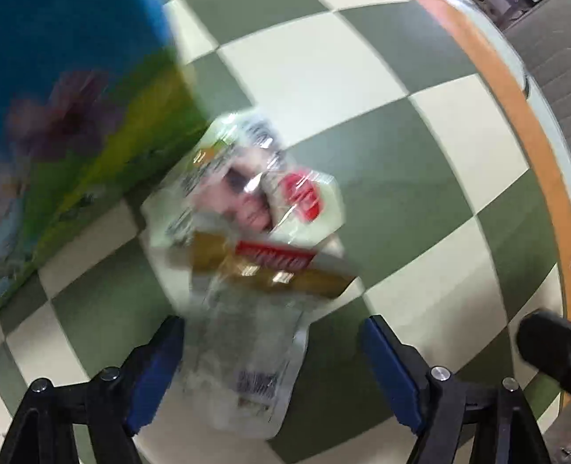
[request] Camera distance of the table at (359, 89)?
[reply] Approximately 5.5 inches.
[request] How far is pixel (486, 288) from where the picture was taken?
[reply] Approximately 5.3 inches.
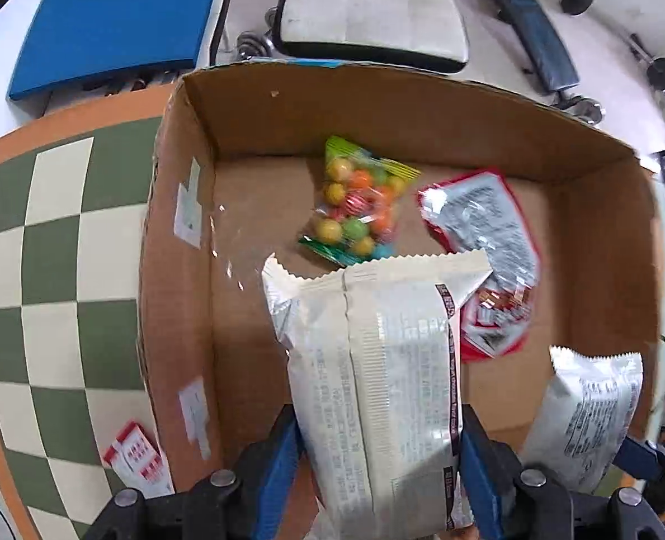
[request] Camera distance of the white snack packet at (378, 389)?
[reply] Approximately 3.8 inches.
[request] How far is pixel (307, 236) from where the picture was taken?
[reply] Approximately 10.0 inches.
